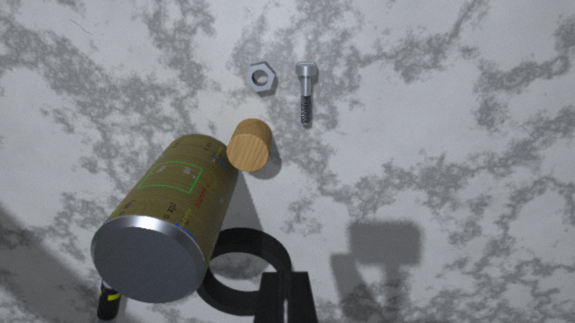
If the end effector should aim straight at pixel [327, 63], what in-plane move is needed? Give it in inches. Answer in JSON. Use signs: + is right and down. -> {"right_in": 1.3, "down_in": -1.8}
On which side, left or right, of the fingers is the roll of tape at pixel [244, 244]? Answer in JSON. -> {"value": "left"}
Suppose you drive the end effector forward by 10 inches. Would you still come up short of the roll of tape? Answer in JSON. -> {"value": false}
